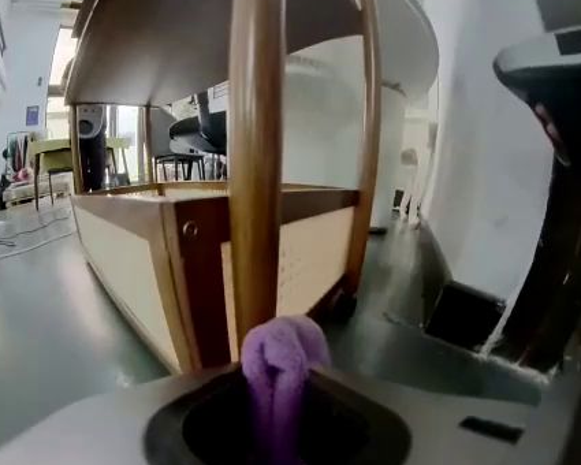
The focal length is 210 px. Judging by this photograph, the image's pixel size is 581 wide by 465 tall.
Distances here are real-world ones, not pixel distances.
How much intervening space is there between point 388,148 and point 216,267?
104.7 cm

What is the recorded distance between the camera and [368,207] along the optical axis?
262 millimetres

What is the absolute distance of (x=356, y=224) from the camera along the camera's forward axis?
274 mm

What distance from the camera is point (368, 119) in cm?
24.0

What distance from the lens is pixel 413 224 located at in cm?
138.2

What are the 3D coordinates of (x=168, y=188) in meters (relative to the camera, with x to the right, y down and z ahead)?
(-0.357, -0.141, 0.553)

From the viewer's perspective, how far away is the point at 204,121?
694 mm

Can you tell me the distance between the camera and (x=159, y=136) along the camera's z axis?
132.7cm

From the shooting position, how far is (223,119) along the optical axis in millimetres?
724

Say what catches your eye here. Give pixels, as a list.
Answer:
- cloth [282,446]

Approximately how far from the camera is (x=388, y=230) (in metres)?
1.139

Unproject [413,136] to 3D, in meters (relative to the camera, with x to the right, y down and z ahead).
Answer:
(0.866, -0.694, 1.326)
